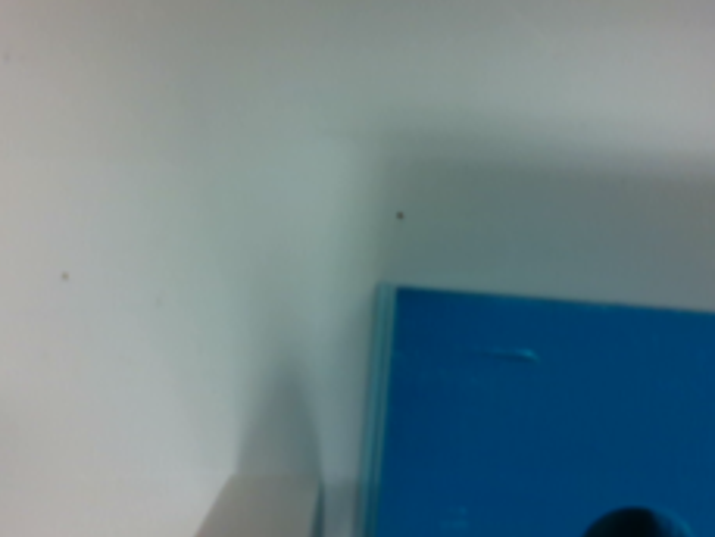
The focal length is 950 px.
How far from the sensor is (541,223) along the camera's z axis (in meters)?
0.154

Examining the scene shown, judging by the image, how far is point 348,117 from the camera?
151 mm

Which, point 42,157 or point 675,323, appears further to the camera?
point 42,157

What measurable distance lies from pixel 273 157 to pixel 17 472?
2.47 inches

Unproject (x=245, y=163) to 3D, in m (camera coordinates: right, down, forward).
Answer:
(-0.018, -0.016, 0.151)

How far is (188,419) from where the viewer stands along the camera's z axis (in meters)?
0.151

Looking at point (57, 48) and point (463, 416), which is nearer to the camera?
point (463, 416)

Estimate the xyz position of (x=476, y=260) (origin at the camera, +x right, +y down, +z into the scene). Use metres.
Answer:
(0.019, -0.001, 0.154)

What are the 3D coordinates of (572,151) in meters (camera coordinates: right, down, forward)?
(0.035, -0.019, 0.154)

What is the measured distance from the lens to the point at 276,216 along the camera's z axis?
0.496 ft

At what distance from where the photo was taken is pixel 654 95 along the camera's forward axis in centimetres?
15.5

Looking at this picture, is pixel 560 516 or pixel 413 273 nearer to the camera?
pixel 560 516

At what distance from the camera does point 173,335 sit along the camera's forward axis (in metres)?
0.151

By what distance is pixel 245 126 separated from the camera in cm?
15.0

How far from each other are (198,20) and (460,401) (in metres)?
0.072

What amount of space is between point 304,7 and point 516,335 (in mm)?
63

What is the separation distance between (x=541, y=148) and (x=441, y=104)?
0.058ft

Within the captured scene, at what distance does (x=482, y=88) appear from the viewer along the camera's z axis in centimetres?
15.3

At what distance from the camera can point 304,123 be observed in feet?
0.495

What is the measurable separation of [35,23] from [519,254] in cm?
8.3

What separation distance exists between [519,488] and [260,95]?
0.234 ft
